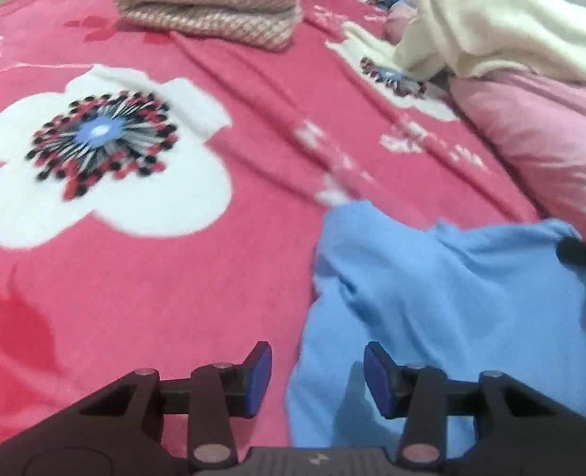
which one is more distant the pink fleece blanket at pixel (134, 303) or the cream fleece garment at pixel (527, 33)
Options: the pink fleece blanket | the cream fleece garment
=> the cream fleece garment
Estimate the true distance between the cream fleece garment at pixel (527, 33) and the pink fleece blanket at pixel (134, 303).
Options: 0.271 meters | 0.510 meters | 0.144 meters | 0.077 meters
=> 0.510 meters
How far is the folded checked knit at pixel (210, 5) to pixel (277, 207)?
Options: 0.499 meters | 0.338 meters
=> 0.338 meters
Tell me the distance from the viewpoint to pixel (497, 151).
Options: 0.189 meters | 0.416 meters | 0.914 meters
=> 0.416 meters
Depth check: which is nearer the camera, pixel (84, 166) or the folded checked knit at pixel (210, 5)?
Options: pixel (84, 166) | the folded checked knit at pixel (210, 5)
=> pixel (84, 166)
How far away does pixel (215, 58) sit from the point where this was shot?
Options: 0.235 meters | 0.151 meters | 0.366 meters
=> 0.366 meters
Could you tell me how far apart pixel (72, 394) and pixel (84, 166) really are?
Options: 0.080 meters | 0.040 meters | 0.161 meters | 0.020 meters
=> 0.161 meters
In three-dimensional space, how far apart are pixel (449, 160) and pixel (497, 151)?
Options: 0.254 meters | 0.076 meters | 0.139 meters | 0.042 meters
=> 0.139 meters
